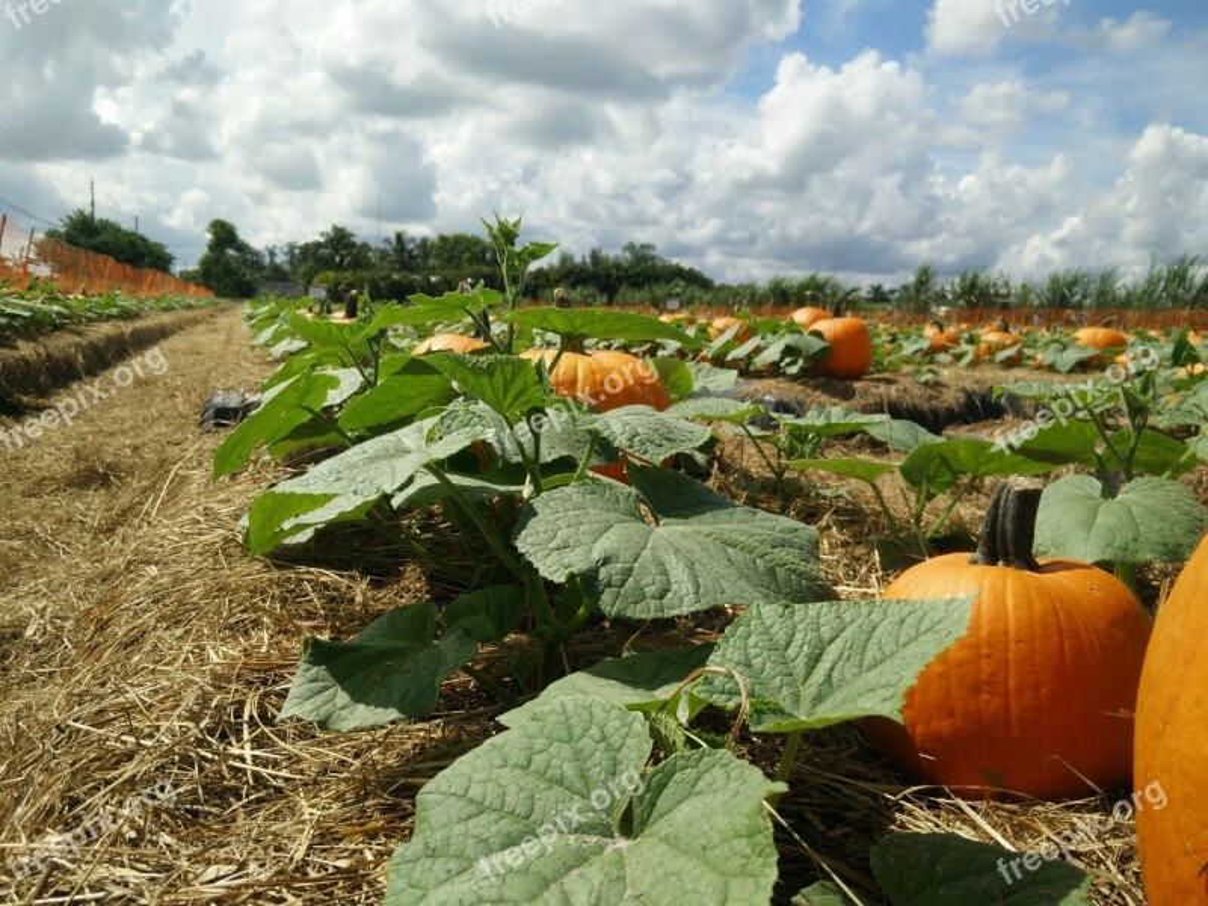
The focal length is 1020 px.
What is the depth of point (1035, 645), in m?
0.87
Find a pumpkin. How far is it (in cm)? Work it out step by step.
Position in the image: (1023, 669)
Edge pixels: (1007, 793), (1038, 482)
Apparent span = √((1038 − 1007)² + (793 − 482)²) = 313 px
Physical span ≈ 26.8 cm
Depth = focal length × physical span / apparent span = 1020 × 26.8 / 313 = 87.3 cm
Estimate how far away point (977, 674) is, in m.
0.87
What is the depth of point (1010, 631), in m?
0.88
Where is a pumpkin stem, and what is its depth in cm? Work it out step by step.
Position in the image: (1010, 526)
Edge pixels: (1000, 565), (1023, 479)
Apparent span = √((1023 − 1000)² + (565 − 479)²) = 89 px
Physical span ≈ 8.3 cm
Depth = focal length × physical span / apparent span = 1020 × 8.3 / 89 = 95.1 cm
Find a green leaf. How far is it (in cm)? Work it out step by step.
Position in the image: (671, 547)
Edge pixels: (517, 529), (816, 565)
Apparent span = √((816 − 517)² + (565 − 529)²) = 301 px
Physical span ≈ 24.0 cm
Depth = focal length × physical span / apparent span = 1020 × 24.0 / 301 = 81.3 cm
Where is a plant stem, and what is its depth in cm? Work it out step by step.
Position in the image: (479, 523)
Edge pixels: (429, 462), (524, 580)
Apparent span = √((524 − 429)² + (580 − 462)²) = 151 px
Physical span ≈ 14.2 cm
Depth = focal length × physical span / apparent span = 1020 × 14.2 / 151 = 95.9 cm
